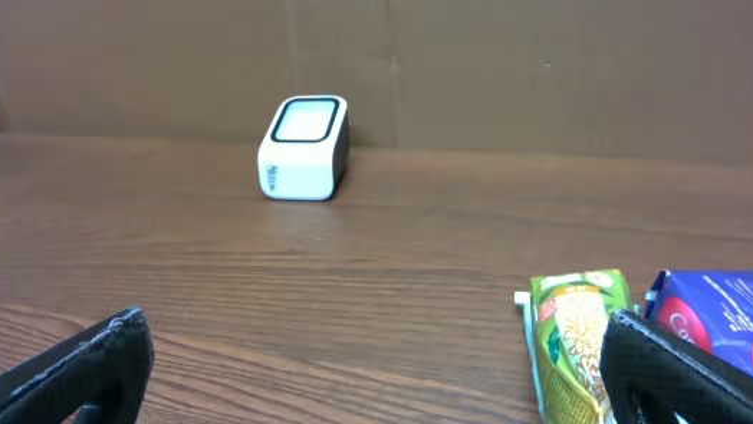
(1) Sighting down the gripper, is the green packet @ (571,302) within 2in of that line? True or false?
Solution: false
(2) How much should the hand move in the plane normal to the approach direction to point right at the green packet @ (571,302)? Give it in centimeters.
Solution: right by 10.8cm, then down by 10.5cm
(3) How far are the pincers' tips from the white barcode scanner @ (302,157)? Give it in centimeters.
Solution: 43.9cm
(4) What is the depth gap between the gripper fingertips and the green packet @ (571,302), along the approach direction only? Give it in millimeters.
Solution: 130mm
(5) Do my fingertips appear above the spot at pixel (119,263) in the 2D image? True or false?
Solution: false
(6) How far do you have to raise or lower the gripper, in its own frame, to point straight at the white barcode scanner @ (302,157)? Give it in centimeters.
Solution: down by 14.0cm
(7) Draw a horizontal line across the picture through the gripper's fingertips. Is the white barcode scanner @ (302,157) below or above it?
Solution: above
